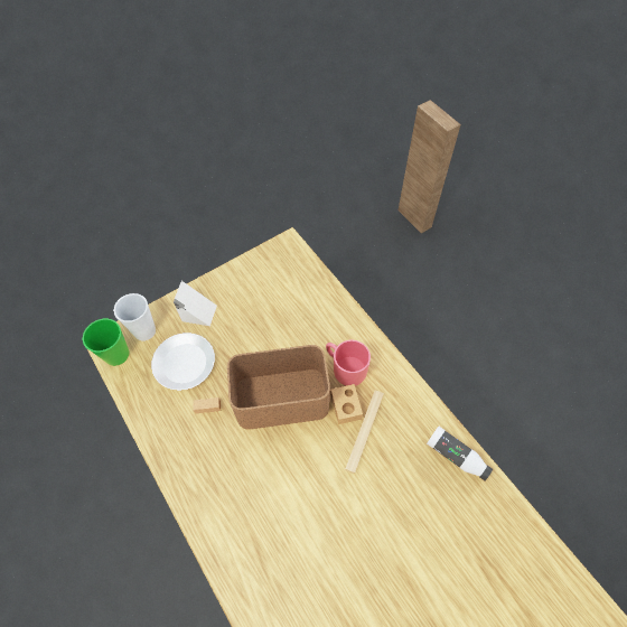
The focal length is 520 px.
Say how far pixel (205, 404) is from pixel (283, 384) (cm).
17.7 centimeters.
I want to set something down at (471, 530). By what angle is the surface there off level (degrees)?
0°.
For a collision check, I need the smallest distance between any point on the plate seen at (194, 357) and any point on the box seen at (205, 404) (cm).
3.3 centimeters.
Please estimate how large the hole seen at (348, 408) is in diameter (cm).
2.6 centimeters.
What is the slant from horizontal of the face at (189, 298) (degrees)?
52°.
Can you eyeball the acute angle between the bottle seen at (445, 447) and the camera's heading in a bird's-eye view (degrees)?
50°.
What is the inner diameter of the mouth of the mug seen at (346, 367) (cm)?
7.3 centimeters.
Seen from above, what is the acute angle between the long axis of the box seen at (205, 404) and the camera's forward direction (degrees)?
85°.
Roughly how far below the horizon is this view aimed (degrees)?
60°.
